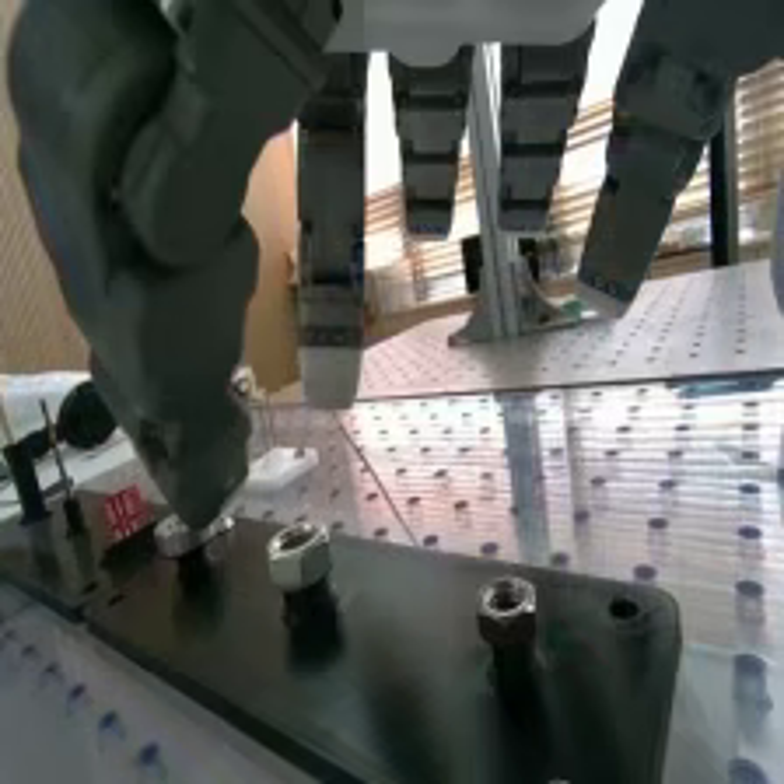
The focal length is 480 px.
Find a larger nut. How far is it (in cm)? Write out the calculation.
Location: (299, 558)
Opposite edges: (271, 558), (330, 558)
Span in the image = 330 − 271 = 59 px
True span ≈ 1.8 cm
Distance = focal length × true span ÷ span in the image = 480 × 1.8 ÷ 59 = 14.6 cm
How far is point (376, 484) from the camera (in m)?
0.255
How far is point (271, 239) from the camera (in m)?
3.300
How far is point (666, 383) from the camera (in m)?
0.278
